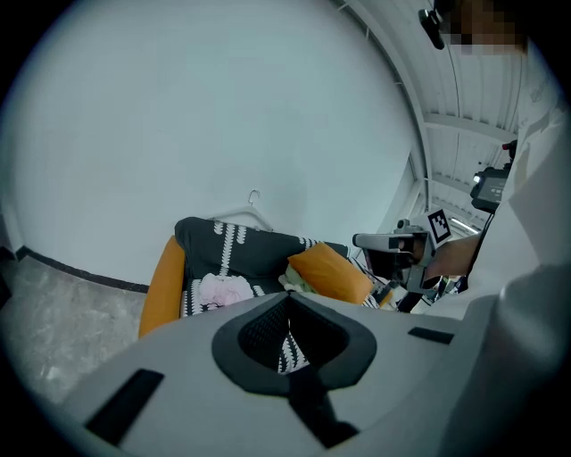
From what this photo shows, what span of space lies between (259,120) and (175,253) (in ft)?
2.47

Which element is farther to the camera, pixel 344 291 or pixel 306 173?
pixel 306 173

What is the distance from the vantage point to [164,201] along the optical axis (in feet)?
1.68

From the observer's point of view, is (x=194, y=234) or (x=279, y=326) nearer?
(x=279, y=326)

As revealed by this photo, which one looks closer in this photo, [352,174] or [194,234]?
[194,234]

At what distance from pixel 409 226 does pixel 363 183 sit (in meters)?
1.18

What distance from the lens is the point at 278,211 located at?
2.819 ft

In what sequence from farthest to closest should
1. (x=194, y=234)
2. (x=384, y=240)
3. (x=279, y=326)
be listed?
(x=194, y=234) → (x=384, y=240) → (x=279, y=326)

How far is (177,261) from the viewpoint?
473mm

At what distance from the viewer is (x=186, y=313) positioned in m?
0.42

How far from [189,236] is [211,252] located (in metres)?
0.14

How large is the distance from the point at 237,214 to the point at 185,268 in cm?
39.3

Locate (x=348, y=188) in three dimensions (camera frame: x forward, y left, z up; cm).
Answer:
(110.1, -54.4, 34.4)

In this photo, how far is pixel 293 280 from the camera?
0.83m

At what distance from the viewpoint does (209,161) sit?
55.2 centimetres

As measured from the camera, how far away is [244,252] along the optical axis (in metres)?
0.75

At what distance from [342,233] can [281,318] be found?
4.504 feet

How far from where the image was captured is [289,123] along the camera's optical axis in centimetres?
64.7

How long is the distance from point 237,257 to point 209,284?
0.782 feet

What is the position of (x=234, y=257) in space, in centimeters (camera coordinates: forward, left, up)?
(72.3, 29.6, -16.8)

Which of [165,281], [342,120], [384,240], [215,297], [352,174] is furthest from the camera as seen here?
[352,174]

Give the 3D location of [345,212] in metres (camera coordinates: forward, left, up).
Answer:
(1.219, -0.563, 0.143)

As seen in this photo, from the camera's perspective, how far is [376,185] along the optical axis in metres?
1.33
